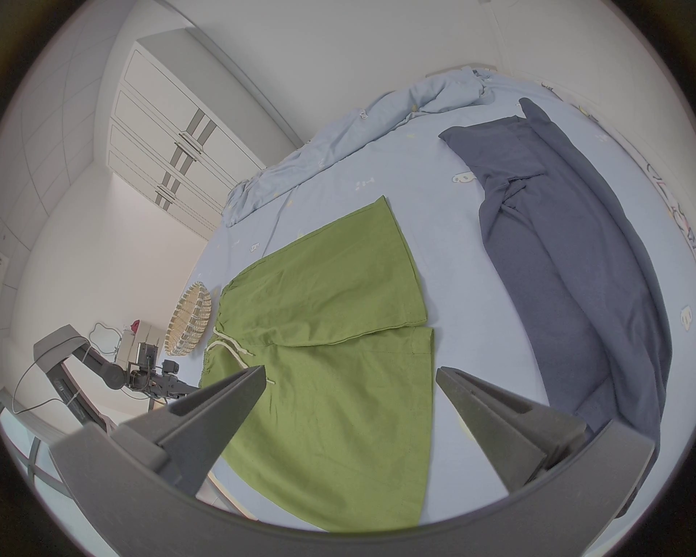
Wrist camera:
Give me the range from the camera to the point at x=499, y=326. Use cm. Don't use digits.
sixteen centimetres
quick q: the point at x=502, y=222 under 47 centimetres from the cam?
yep
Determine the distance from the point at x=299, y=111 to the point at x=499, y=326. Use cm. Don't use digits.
one hundred eighty centimetres
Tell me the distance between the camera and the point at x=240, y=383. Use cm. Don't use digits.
seven centimetres
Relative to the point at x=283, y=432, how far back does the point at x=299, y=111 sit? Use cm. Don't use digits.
ninety-six centimetres
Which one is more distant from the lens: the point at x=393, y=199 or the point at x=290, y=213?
the point at x=290, y=213
